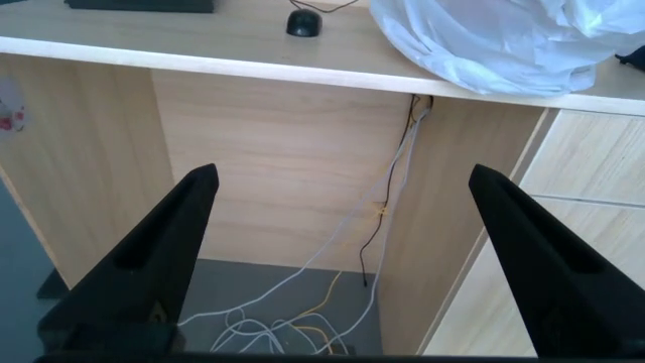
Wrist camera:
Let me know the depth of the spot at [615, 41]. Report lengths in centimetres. 29.1
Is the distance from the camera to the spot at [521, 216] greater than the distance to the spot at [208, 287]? no
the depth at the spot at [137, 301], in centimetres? 7.1
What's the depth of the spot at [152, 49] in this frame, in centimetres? 35.3
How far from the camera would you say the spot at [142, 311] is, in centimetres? 7.3
